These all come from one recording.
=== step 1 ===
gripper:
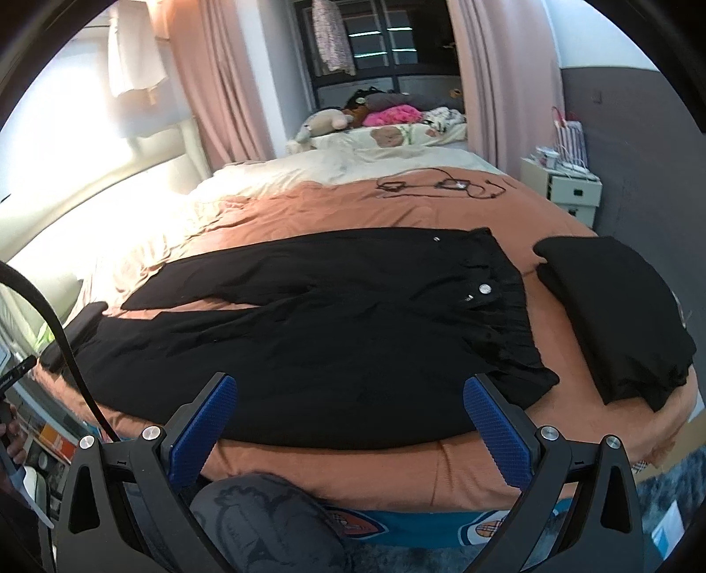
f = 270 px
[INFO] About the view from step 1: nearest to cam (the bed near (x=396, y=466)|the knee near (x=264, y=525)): the knee
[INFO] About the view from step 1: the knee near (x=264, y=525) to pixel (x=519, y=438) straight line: 0.139 metres
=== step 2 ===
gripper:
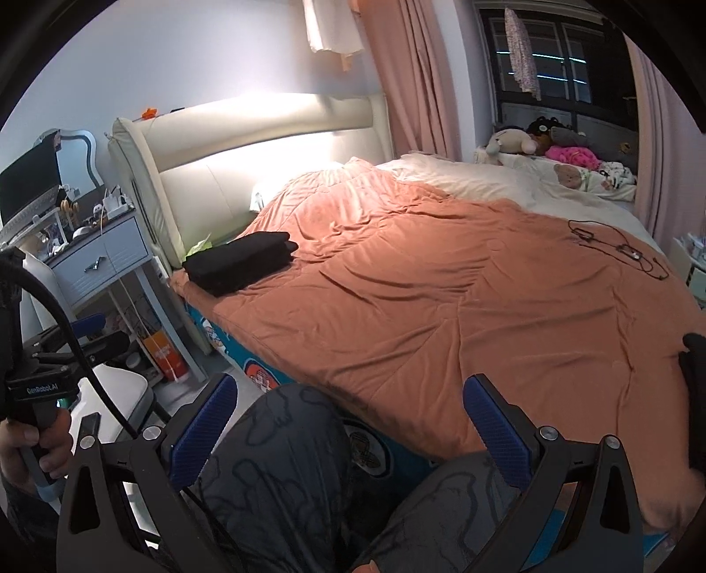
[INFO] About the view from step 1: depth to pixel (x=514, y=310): 0.225 metres
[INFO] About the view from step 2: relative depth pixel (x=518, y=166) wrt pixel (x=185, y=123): 0.408 metres
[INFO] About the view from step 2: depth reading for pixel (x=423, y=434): 0.326 metres
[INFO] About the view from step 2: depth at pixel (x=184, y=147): 0.925 metres
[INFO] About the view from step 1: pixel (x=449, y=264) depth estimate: 0.310 metres
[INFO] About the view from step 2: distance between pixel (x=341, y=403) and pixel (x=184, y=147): 1.190 metres
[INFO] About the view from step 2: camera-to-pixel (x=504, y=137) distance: 1.305 metres
